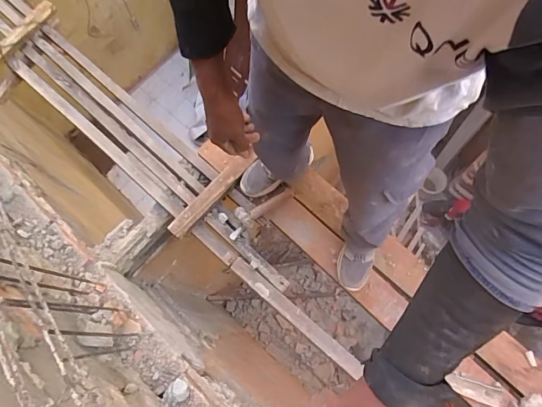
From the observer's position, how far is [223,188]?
138.2 cm

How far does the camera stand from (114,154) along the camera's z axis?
4.634 feet

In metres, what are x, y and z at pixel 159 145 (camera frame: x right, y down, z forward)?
(-0.409, -0.212, 1.486)

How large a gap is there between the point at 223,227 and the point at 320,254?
13.66 inches

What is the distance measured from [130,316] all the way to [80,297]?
15.3cm

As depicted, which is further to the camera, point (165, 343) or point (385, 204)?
point (165, 343)

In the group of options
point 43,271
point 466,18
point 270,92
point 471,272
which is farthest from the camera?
point 43,271

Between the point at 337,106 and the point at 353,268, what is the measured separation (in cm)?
79.5

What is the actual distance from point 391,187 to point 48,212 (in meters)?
1.116

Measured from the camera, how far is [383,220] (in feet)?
3.210

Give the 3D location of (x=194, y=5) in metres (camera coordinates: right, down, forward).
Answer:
(-0.104, -0.272, 0.555)

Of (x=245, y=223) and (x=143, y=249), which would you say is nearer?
(x=245, y=223)

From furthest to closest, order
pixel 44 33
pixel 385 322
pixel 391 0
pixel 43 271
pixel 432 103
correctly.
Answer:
pixel 44 33, pixel 385 322, pixel 43 271, pixel 432 103, pixel 391 0

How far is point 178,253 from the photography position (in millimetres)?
1873

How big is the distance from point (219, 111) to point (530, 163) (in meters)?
0.450

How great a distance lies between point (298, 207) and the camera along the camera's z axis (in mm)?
1405

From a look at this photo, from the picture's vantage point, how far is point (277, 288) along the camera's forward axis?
4.272 feet

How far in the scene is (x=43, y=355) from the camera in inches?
34.19

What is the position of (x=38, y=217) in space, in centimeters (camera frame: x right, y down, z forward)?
(-75.1, 4.5, 130.6)

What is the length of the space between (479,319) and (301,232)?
104.2cm

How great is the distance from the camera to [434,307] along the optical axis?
387 millimetres

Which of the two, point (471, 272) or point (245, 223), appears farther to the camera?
point (245, 223)

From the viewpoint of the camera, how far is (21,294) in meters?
1.016
